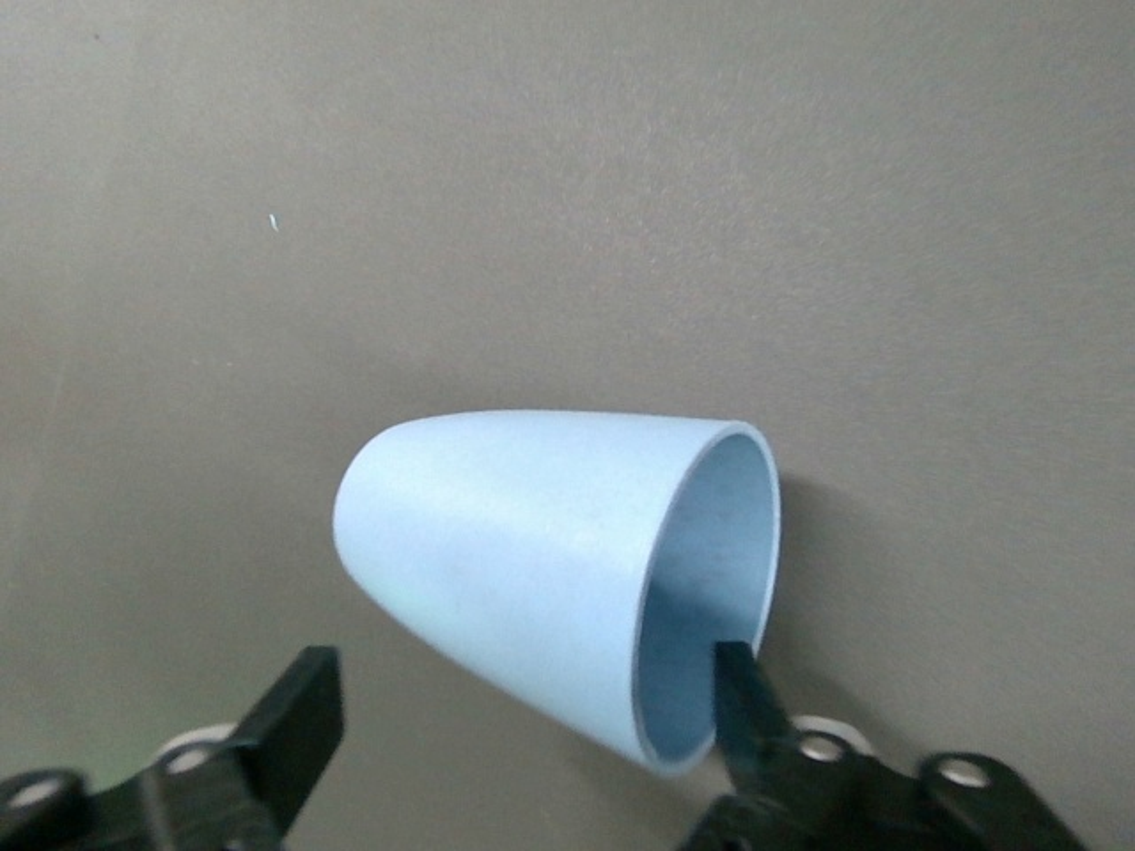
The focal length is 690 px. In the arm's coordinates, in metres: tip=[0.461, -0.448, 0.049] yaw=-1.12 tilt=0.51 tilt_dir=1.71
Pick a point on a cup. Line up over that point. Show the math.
Cup: pixel (515, 548)
Where the gripper would land: (529, 692)
Offset right in the image ≈ 0.011 m (measured in the arm's xy plane; from this camera angle, the point appears left of the landing spot)
Offset up in the image ≈ 0.037 m
Image right, in the arm's axes = (cos(yaw), sin(yaw)) = (cos(-1.12), sin(-1.12)) = (0.436, -0.900)
Image up, in the arm's axes = (-sin(yaw), cos(yaw)) = (0.900, 0.436)
Move = offset right · image right + offset up · image up = 0.011 · (0.436, -0.900) + 0.037 · (0.900, 0.436) = (0.038, 0.006) m
Target = tip + move = (0.461, -0.448) + (0.038, 0.006) = (0.499, -0.442) m
Length of the move = √(0.038² + 0.006²) = 0.038 m
Lined up before moving (within 0.02 m)? 0.038 ≥ 0.02, so no
